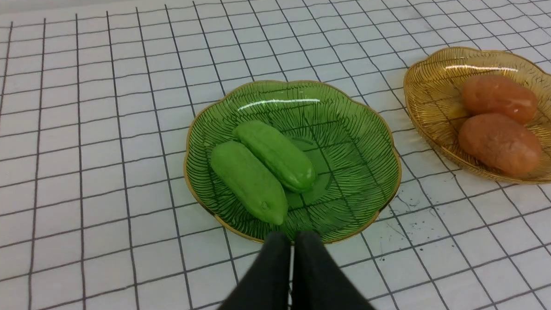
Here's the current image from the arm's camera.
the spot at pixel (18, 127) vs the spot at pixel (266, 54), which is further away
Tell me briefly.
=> Looks like the spot at pixel (266, 54).
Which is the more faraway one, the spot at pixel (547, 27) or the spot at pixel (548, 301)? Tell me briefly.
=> Probably the spot at pixel (547, 27).
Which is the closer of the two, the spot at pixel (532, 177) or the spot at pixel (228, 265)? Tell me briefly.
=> The spot at pixel (228, 265) is closer to the camera.
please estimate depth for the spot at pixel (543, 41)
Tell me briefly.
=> Looks like 71.3 cm.
